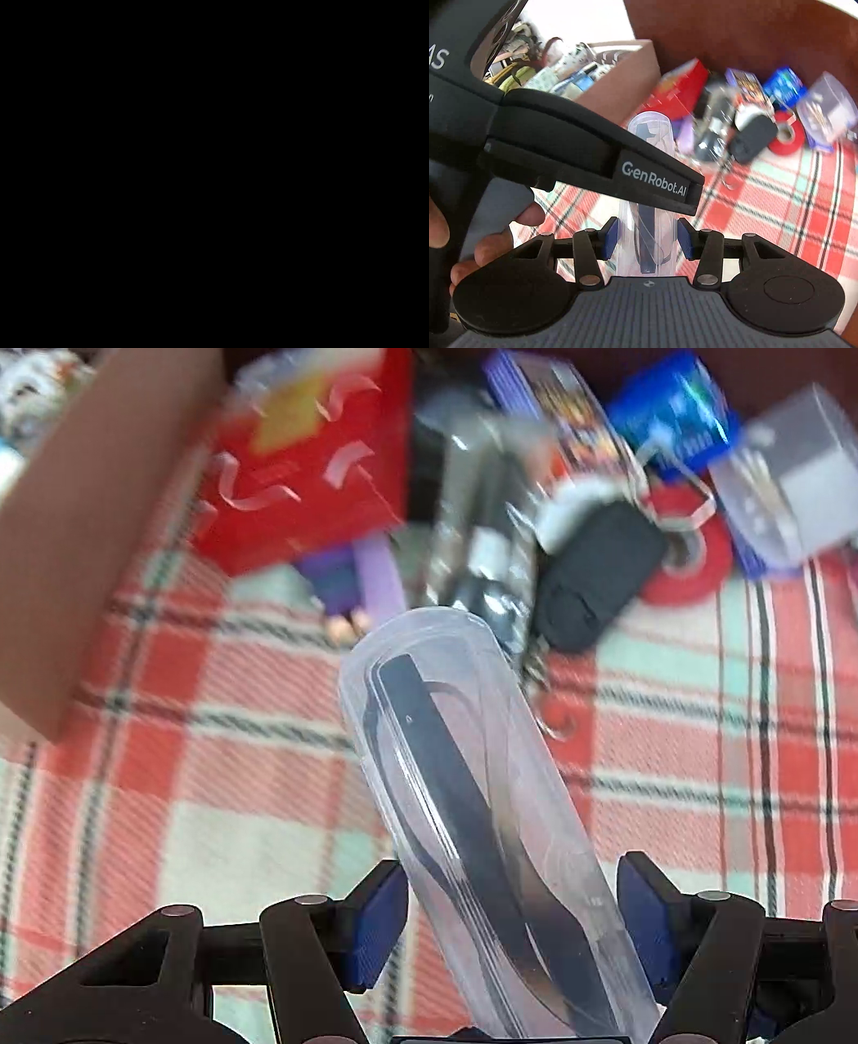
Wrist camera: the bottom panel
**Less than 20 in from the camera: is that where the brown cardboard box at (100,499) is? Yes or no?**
Yes.

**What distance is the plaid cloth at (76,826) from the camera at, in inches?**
10 in.

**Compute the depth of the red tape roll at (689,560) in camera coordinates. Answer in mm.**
328 mm.

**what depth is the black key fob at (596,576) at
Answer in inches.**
12 in.

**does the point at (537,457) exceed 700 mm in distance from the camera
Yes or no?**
No.

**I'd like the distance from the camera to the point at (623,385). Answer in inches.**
13 in.

